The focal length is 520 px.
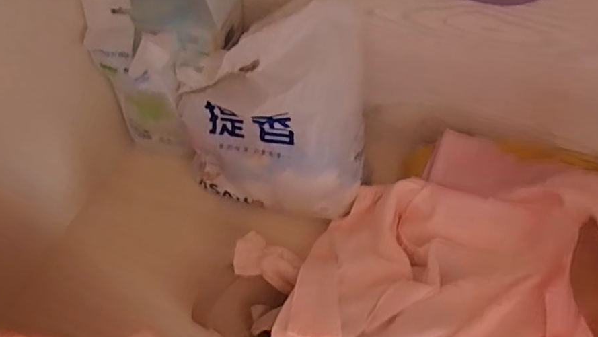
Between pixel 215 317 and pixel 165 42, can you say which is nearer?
pixel 215 317

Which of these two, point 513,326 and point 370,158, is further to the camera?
point 370,158

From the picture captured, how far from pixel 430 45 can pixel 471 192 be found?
0.616ft

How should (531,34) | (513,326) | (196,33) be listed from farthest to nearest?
(196,33) → (531,34) → (513,326)

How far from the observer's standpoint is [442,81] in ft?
2.23

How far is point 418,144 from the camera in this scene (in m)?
0.76

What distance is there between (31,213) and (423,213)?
1.588 feet

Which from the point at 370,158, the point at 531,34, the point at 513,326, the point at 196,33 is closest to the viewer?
the point at 513,326

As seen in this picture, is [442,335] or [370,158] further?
[370,158]

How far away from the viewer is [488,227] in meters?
0.60

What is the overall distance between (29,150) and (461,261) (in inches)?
20.56

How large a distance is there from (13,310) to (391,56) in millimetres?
565

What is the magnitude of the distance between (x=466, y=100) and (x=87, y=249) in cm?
54.4

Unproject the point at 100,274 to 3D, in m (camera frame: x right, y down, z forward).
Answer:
(-0.269, 0.143, 0.706)

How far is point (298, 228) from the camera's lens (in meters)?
0.74

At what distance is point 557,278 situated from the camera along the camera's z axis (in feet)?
1.75

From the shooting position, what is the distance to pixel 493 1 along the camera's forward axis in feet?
1.77

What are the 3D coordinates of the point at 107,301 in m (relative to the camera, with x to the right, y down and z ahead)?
(-0.256, 0.178, 0.698)

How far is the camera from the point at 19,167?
2.011ft

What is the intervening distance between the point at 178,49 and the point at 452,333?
469 mm

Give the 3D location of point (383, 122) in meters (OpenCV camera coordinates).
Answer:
(0.122, -0.068, 0.760)

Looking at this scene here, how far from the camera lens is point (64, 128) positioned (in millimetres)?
666

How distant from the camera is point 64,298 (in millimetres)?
677
